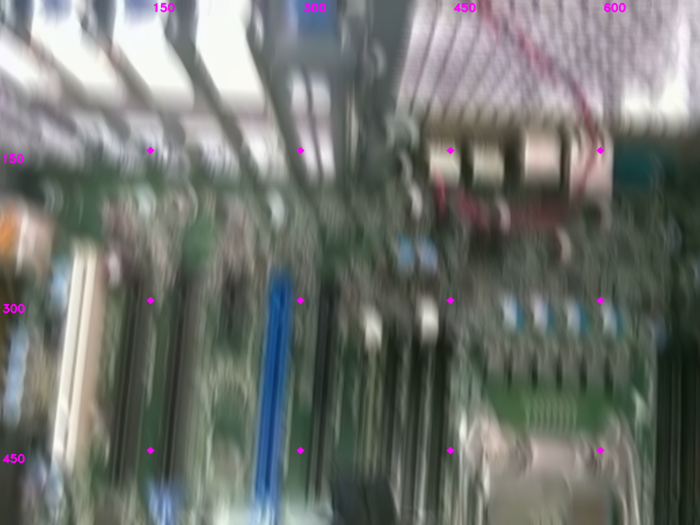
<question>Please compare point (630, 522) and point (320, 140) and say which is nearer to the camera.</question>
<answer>point (320, 140)</answer>
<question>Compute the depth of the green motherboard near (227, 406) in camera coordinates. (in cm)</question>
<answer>22.1 cm</answer>
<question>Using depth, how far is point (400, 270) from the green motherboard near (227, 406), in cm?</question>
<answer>9.4 cm</answer>
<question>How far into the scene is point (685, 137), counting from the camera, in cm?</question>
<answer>21.0 cm</answer>
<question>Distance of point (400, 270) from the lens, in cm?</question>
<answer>23.1 cm</answer>
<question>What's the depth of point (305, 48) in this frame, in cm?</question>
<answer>12.8 cm</answer>
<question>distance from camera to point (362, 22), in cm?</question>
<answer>13.0 cm</answer>
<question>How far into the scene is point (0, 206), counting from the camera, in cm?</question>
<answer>21.0 cm</answer>
